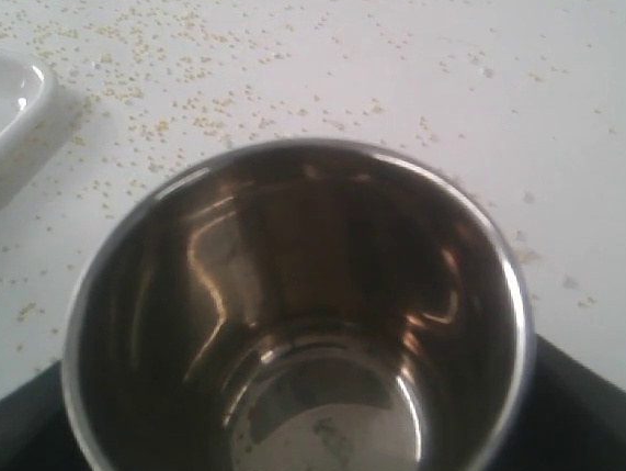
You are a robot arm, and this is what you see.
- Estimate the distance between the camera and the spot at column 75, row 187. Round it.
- 0.21 m
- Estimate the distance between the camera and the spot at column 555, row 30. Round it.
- 0.27 m
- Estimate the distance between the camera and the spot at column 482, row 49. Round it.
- 0.26 m
